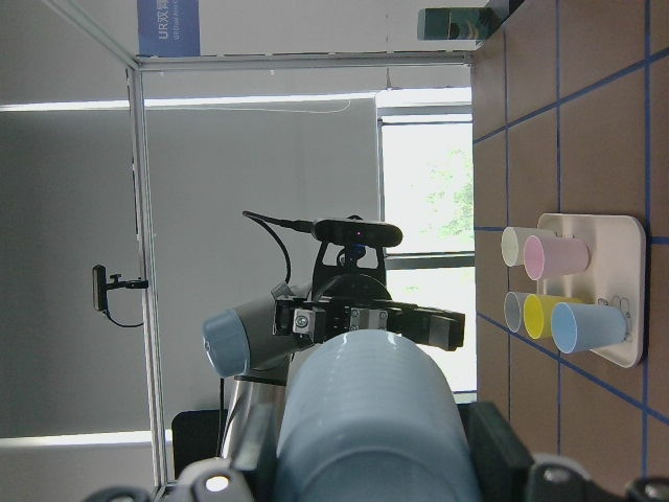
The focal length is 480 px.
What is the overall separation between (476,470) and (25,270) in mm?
2752

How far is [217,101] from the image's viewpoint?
7.482ft

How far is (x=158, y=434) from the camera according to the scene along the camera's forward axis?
4.263 ft

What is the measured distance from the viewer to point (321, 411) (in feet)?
0.450

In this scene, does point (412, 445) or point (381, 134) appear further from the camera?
point (381, 134)

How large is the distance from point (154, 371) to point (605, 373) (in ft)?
3.466

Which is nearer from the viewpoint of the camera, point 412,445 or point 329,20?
point 412,445

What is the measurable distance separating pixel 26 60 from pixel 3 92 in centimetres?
19.1

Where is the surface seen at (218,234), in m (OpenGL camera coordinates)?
(-0.590, 0.064, -2.345)

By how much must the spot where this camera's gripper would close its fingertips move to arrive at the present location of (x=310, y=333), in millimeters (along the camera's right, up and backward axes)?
(-32, 0, -179)

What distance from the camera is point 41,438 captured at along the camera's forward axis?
2.462m

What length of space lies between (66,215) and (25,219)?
0.654 feet

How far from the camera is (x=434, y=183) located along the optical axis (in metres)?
2.552

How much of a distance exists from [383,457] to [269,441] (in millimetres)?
31

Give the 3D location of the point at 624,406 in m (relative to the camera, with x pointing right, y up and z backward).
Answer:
(0.425, -0.237, -0.721)

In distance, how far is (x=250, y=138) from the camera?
7.580 feet

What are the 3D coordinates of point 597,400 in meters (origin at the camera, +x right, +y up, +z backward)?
(0.423, -0.250, -0.793)

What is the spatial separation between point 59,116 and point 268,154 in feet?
3.357

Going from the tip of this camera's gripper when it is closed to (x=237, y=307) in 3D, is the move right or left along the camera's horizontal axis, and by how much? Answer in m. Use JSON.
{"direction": "left", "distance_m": 0.130}

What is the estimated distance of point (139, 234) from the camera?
123.6 centimetres

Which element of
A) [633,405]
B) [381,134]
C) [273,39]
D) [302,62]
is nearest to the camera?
[633,405]

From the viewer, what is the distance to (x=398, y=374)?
0.156m

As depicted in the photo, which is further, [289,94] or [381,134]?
[381,134]

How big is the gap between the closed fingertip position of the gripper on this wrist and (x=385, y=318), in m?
0.218

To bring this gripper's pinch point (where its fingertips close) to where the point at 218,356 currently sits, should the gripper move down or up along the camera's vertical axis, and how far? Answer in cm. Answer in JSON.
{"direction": "down", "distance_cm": 6.0}

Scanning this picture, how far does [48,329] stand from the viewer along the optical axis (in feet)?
7.919

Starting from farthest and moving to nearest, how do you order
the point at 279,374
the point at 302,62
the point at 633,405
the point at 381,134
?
1. the point at 381,134
2. the point at 302,62
3. the point at 633,405
4. the point at 279,374
